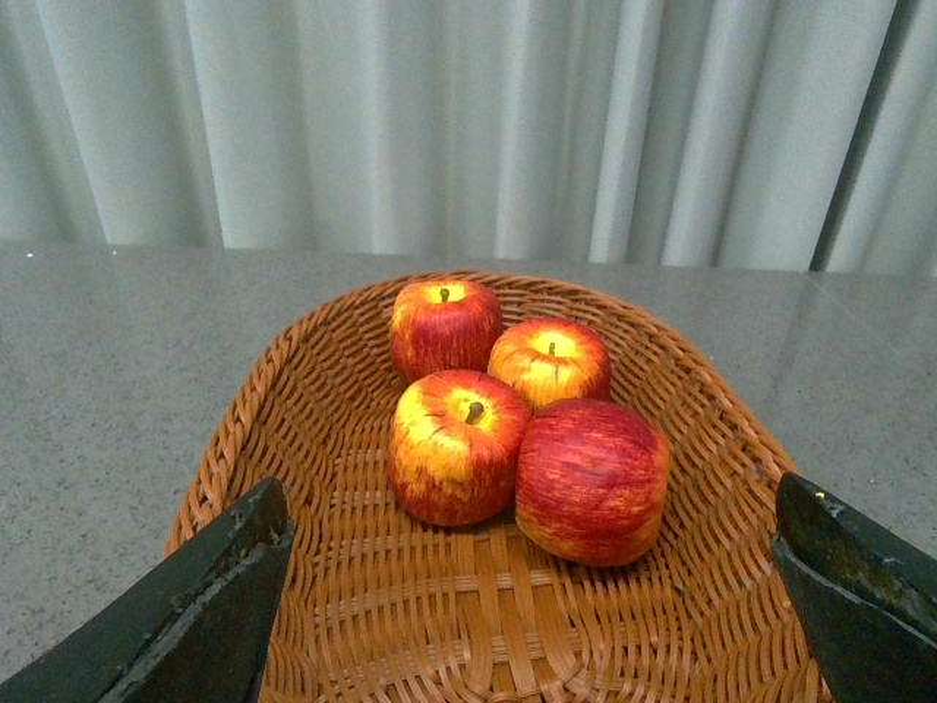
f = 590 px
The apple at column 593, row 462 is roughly 0.059 meters across.
